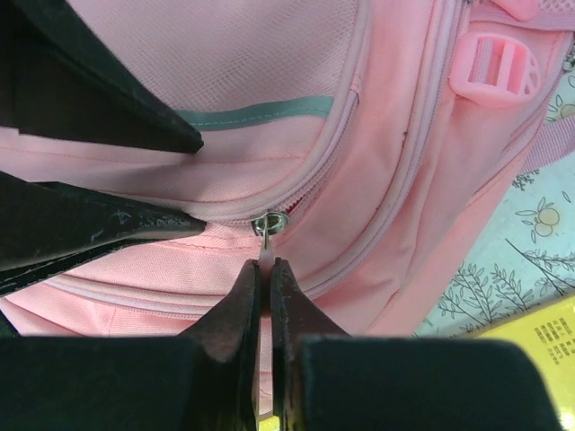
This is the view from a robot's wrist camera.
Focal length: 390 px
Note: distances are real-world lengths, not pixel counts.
Pixel (293, 279) lies at a distance from pixel (444, 270) of about 11 cm.
Pixel (107, 171) lies at a distance from pixel (420, 172) of about 13 cm.
Pixel (326, 269) lies at a distance from pixel (448, 47) of about 11 cm.
In this photo, of pixel (420, 172) and pixel (559, 272), the more distant one is pixel (559, 272).
Looking at pixel (326, 269) and pixel (444, 270), the camera sits closer to pixel (326, 269).
Pixel (448, 47) and pixel (293, 279) differ in depth, and the closer of them is pixel (293, 279).
